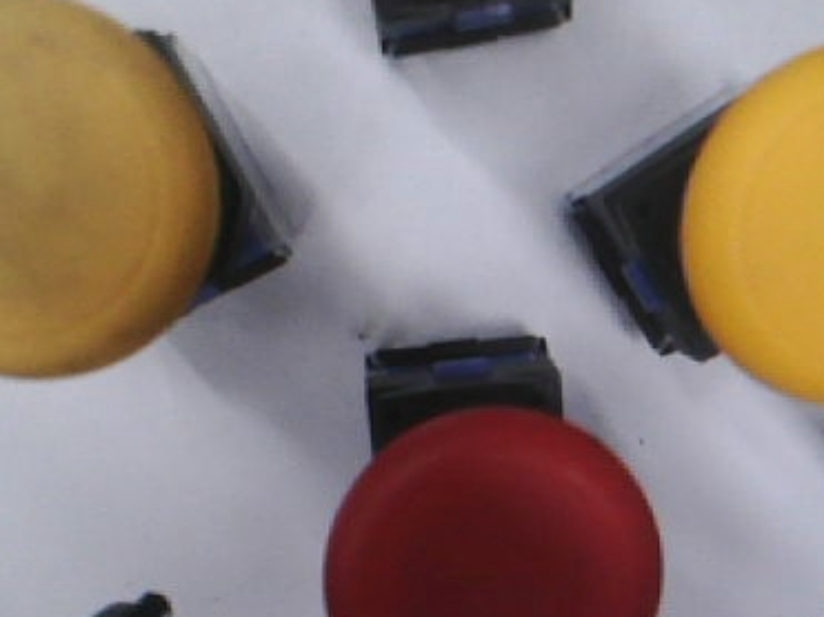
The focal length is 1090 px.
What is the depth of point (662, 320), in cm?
16.7
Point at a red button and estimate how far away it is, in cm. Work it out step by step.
Position in the image: (494, 544)
Edge pixels: (325, 573), (660, 573)
Size in the image = 660 - 325 = 335 px
Real size ~ 3.8 cm
Distance from the camera = focal length * real size / size in the image = 1090 * 3.8 / 335 = 12.4 cm
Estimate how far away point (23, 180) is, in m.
0.11
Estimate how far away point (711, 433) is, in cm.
20.1
